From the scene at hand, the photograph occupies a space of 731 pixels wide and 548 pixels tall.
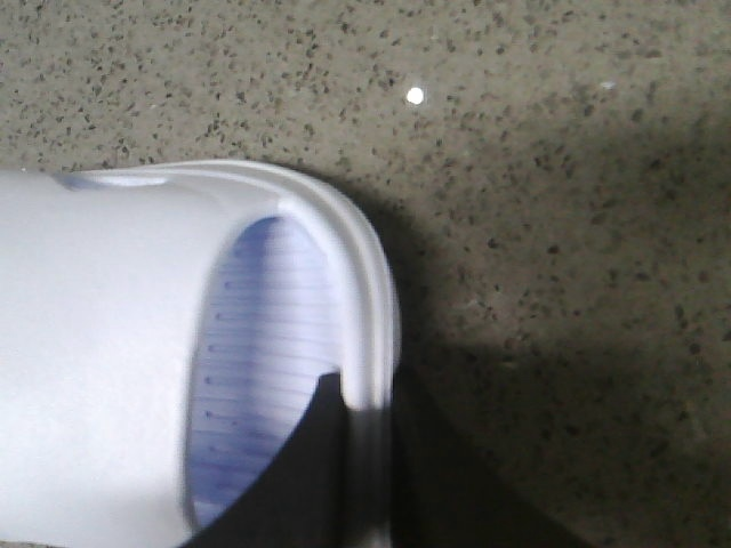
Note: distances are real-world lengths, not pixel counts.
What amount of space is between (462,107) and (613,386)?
77mm

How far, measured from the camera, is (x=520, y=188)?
0.451 feet

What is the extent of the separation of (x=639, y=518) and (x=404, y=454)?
68 mm

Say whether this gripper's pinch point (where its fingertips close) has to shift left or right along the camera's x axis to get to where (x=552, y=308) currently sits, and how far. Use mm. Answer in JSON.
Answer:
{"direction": "right", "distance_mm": 42}

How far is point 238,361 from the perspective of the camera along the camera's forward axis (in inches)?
5.43

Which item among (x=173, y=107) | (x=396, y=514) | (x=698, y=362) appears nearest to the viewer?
(x=396, y=514)

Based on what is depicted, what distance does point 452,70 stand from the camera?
0.486 feet

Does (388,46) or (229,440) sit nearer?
(229,440)

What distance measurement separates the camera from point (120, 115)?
0.612 feet

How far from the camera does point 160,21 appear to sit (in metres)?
0.186

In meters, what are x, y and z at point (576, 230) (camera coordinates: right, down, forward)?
(0.048, -0.008, 0.131)

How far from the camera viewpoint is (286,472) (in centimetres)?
7.8

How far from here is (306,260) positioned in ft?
0.439

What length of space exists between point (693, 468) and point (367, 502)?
0.072 meters

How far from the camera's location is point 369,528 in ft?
0.326

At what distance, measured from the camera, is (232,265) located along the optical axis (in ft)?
0.456

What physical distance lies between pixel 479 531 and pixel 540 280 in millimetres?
80

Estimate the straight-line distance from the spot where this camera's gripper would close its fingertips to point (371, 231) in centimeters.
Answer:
4.1

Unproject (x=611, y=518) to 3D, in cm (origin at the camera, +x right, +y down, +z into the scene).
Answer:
(5.2, 5.5, 12.1)

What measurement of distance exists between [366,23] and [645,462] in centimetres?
13.2

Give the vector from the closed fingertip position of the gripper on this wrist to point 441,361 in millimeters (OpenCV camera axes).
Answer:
(17, -7, 21)

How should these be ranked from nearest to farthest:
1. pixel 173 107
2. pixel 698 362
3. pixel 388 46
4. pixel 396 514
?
pixel 396 514, pixel 698 362, pixel 388 46, pixel 173 107

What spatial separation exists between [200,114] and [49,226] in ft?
0.185

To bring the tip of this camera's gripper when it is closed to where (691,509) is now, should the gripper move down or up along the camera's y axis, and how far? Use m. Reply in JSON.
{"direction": "down", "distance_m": 0.019}

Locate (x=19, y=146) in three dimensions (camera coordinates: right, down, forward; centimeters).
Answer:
(-12.5, -4.1, 20.1)

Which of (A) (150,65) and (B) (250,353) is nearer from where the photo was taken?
(B) (250,353)

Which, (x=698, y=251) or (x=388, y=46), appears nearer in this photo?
(x=698, y=251)
